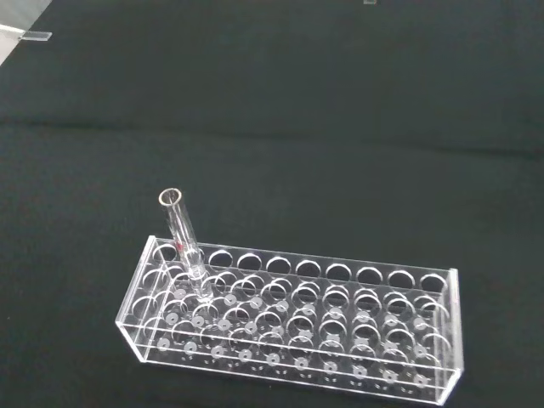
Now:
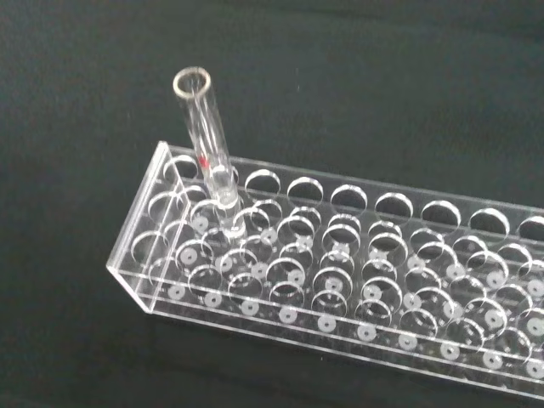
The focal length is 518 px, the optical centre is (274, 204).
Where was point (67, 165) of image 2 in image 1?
[80, 257]
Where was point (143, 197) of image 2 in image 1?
[138, 275]
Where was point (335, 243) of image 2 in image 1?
[274, 299]
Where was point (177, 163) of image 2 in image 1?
[161, 249]
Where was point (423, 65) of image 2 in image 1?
[339, 171]
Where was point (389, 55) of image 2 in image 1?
[315, 164]
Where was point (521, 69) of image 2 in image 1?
[409, 169]
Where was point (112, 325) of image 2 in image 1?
[116, 372]
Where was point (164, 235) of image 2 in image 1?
[155, 298]
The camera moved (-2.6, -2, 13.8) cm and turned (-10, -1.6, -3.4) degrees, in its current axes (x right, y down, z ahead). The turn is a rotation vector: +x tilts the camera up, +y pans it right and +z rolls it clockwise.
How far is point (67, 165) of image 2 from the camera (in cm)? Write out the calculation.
Same point in image 1: (80, 257)
Lens distortion: small
Corrected for the turn = (80, 257) rotated by (10, 1.6, 3.4) degrees = (96, 155)
Parallax in x = 96 - 67 = 29 px
Pixels from centre = 96 - 274 = -178 px
Depth = (focal length * move right - pixels from centre * move ahead) / parallax = (518 * (-2.6) - (-178) * 13.8) / 29 = (-1346.8 - (-2456.4)) / 29 = 1109.6 / 29 = 38.3 cm
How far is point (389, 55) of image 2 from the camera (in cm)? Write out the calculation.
Same point in image 1: (315, 164)
Lens distortion: small
Corrected for the turn = (315, 164) rotated by (10, 1.6, 3.4) degrees = (336, 74)
Parallax in x = 336 - 389 = -53 px
Pixels from centre = 336 - 274 = 62 px
Depth = (focal length * move right - pixels from centre * move ahead) / parallax = (518 * (-2.6) - 62 * 13.8) / (-53) = (-1346.8 - 855.6) / (-53) = -2202.4 / (-53) = 41.6 cm
